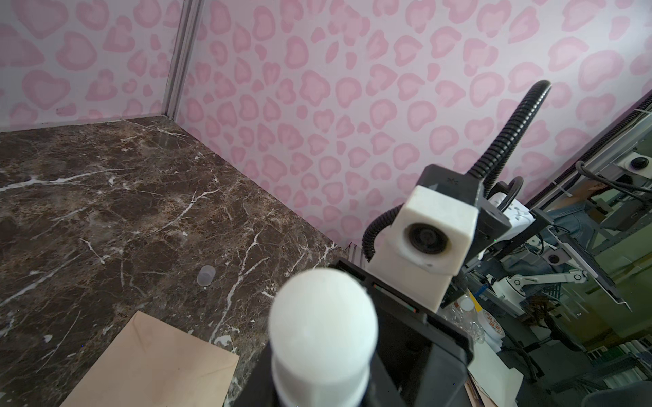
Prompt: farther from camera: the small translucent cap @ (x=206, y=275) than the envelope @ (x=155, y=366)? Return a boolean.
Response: True

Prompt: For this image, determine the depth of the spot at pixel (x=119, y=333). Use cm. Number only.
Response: 30.0

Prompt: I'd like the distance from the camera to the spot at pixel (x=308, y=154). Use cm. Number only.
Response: 70.9

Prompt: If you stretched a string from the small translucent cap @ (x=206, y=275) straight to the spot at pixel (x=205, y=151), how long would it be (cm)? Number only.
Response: 41.8

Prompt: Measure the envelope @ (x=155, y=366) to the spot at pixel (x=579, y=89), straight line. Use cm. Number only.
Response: 92.5

